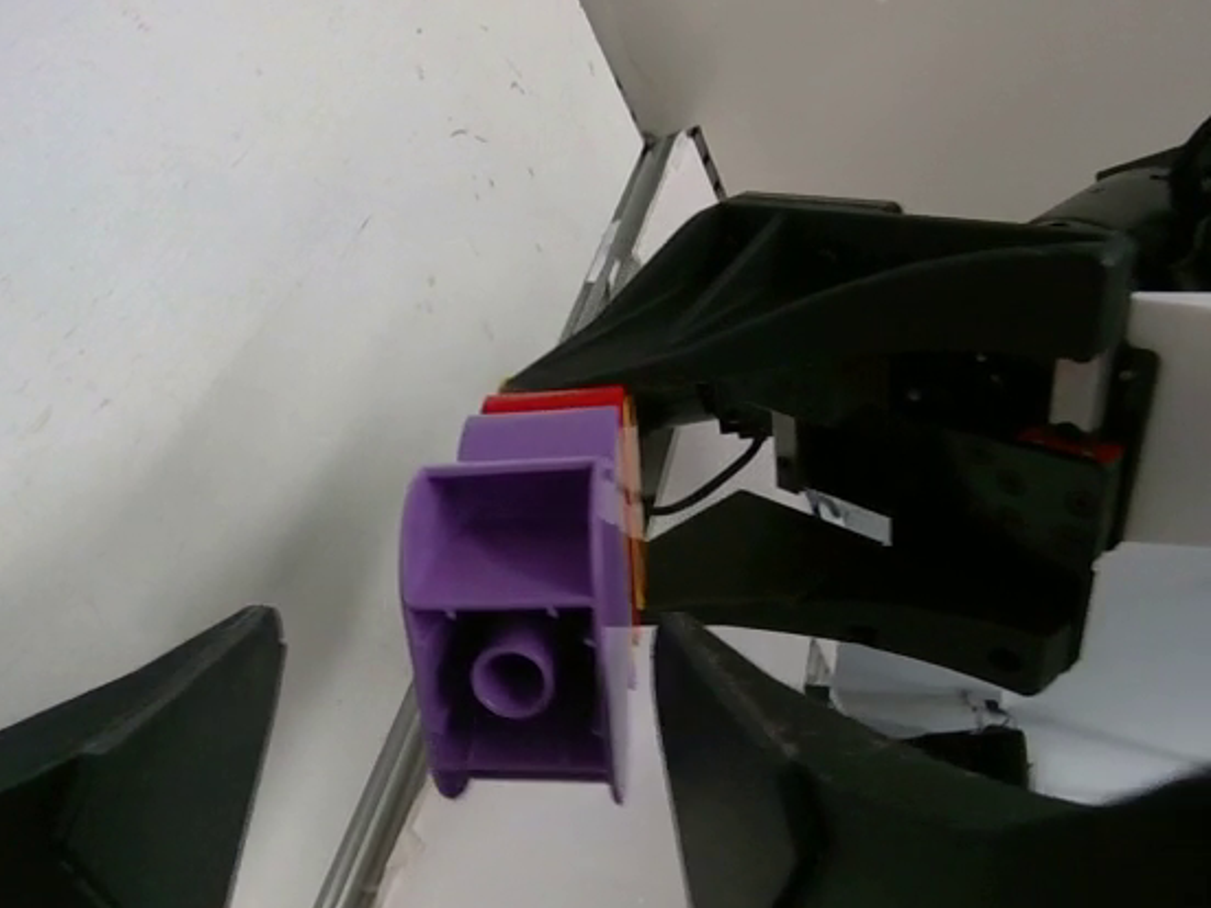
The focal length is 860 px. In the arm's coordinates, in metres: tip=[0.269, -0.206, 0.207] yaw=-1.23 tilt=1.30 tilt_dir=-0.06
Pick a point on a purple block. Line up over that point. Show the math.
Purple block: pixel (510, 547)
Going straight down, the gripper lands at: (461, 629)
Offset right in the picture ≈ -0.002 m
Offset up in the picture ≈ 0.012 m
Picture right, in the arm's axes = (cos(yaw), sin(yaw)) = (cos(-1.23), sin(-1.23)) = (0.334, -0.942)
Picture up, in the arm's axes = (-sin(yaw), cos(yaw)) = (0.942, 0.334)
Move = offset right × picture right + offset up × picture up = -0.002 × (0.334, -0.942) + 0.012 × (0.942, 0.334) = (0.011, 0.006) m
Goal = tip + move = (0.269, -0.206) + (0.011, 0.006) = (0.280, -0.200) m
Distance to move = √(0.011² + 0.006²) = 0.013 m
Lined up already (within 0.02 m)? 0.013 < 0.02, so yes
